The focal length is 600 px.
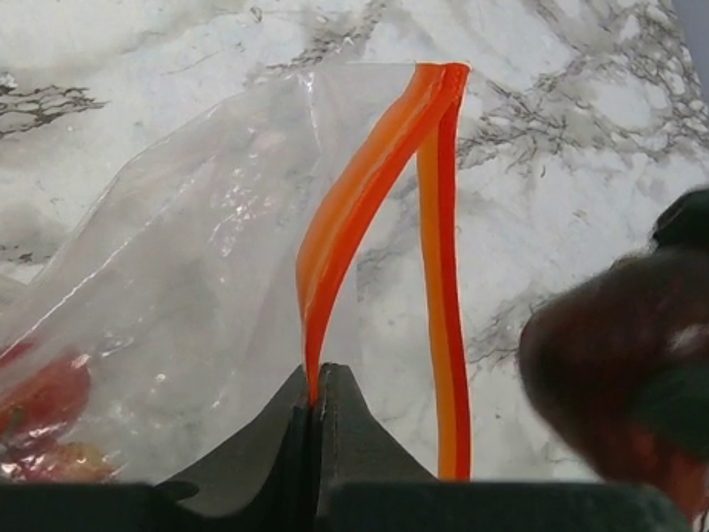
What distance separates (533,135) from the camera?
0.430 metres

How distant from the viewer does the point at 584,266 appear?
0.429 metres

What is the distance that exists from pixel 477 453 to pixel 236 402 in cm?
14.9

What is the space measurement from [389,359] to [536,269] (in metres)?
0.139

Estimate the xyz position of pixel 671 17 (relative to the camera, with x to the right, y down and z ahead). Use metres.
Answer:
(0.301, -0.235, 0.584)

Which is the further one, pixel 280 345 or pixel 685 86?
pixel 685 86

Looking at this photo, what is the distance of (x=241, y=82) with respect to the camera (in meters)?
0.312

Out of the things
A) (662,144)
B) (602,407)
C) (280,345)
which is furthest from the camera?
(662,144)

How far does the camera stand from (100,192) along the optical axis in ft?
0.856

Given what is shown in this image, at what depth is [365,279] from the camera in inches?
12.80

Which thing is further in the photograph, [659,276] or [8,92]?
[8,92]

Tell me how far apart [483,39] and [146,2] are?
232mm

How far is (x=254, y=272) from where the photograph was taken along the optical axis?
292 mm

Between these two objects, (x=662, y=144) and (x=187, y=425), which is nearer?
(x=187, y=425)

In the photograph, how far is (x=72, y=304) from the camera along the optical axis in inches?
9.68

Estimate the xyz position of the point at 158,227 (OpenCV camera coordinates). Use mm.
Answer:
(-89, -17, 272)

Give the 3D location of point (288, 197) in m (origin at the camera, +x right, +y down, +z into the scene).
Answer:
(-0.034, -0.035, 0.312)

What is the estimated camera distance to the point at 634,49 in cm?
53.3

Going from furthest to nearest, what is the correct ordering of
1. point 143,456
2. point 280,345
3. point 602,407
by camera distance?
point 280,345 > point 143,456 > point 602,407

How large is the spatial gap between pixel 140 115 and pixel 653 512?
0.931 ft

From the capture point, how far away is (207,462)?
0.084 meters

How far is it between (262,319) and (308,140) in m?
0.103
